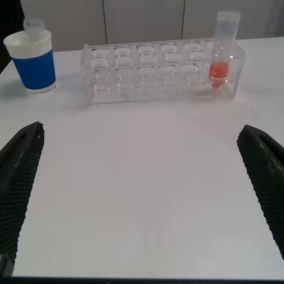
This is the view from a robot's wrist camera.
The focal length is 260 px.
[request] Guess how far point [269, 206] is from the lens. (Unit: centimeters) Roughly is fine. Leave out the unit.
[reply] 10
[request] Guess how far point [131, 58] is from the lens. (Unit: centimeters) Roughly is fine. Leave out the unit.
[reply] 38
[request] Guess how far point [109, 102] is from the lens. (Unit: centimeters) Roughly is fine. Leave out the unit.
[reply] 41
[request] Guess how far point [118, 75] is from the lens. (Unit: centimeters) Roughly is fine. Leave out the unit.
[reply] 38
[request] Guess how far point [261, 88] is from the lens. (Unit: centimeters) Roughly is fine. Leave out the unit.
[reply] 44
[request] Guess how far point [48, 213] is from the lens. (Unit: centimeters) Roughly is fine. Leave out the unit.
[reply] 26
